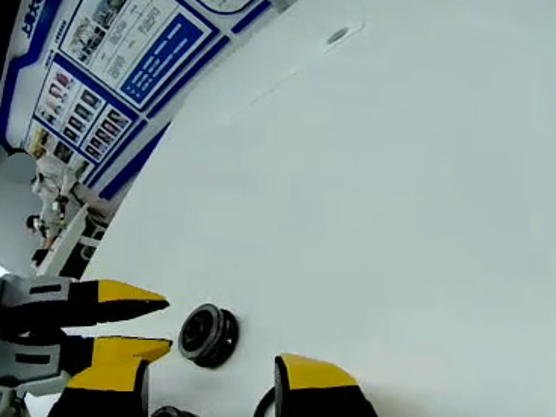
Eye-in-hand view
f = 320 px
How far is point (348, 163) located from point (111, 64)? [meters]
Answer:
about 2.782m
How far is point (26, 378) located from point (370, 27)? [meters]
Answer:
about 0.481m
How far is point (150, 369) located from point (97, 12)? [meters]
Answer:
about 2.674m
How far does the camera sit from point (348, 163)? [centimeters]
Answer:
about 22.9cm
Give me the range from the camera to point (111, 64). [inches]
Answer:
about 89.4in
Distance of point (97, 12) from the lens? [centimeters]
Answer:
about 187.4cm
